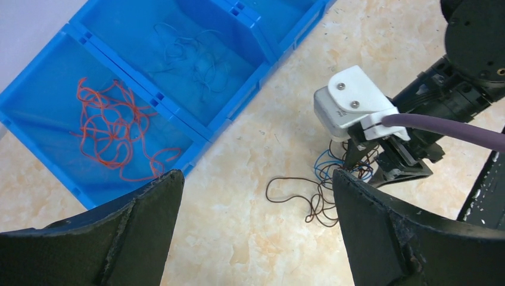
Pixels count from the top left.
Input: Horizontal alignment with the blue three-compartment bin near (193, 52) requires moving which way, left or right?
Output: left
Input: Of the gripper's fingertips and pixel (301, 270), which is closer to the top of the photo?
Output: the gripper's fingertips
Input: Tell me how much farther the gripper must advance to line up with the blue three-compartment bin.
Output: around 31.8 centimeters
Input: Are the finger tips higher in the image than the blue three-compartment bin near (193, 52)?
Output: no
